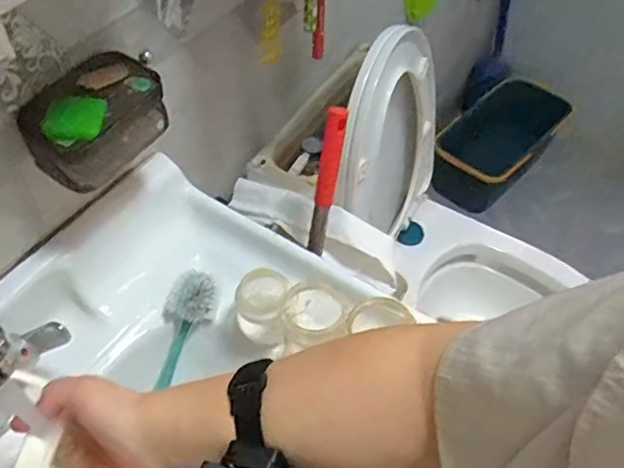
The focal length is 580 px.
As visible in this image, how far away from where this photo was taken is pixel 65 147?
0.52 metres

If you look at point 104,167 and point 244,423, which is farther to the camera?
point 104,167

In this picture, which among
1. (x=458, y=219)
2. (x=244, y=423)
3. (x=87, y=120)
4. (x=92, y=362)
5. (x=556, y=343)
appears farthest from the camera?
(x=458, y=219)

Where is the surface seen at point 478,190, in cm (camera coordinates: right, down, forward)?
(53.2, -13.9, 190.4)

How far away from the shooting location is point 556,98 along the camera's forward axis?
85.71 inches

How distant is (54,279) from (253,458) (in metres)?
0.40

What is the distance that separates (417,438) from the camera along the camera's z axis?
1.088 feet

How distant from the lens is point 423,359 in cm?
33.5

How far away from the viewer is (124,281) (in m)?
0.70

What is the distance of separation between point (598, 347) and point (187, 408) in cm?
25.8

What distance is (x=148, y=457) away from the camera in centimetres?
40.4

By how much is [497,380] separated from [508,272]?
107.5cm

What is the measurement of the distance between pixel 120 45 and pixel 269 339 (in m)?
0.35

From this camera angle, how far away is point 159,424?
1.277 ft

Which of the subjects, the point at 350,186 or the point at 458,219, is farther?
the point at 458,219

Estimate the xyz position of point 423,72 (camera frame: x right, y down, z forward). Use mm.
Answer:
(193, -280, 1027)

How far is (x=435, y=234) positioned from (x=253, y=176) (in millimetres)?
529

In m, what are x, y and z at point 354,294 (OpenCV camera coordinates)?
(0.049, 0.070, 0.678)

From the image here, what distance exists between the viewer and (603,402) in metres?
0.20

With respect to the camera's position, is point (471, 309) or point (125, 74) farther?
point (471, 309)

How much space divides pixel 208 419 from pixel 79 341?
0.35 m

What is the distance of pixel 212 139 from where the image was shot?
2.695 feet

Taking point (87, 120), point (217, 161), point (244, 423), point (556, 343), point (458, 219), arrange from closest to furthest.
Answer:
point (556, 343) < point (244, 423) < point (87, 120) < point (217, 161) < point (458, 219)
